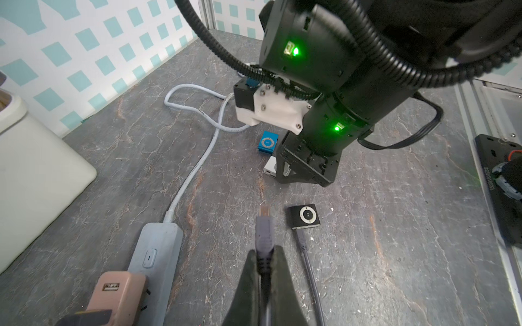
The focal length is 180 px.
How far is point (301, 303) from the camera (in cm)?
21.0
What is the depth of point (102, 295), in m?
0.154
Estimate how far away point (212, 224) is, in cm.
25.7
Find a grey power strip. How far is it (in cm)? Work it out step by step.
Location: (158, 246)
Opposite edges: (128, 268), (173, 278)
Size in the image = sqrt((173 - 128)**2 + (278 - 268)**2) = 46 px
Physical size ~ 5.0 cm
Depth = focal length * physical size / size in the image = 180 * 5.0 / 46 = 19.6 cm
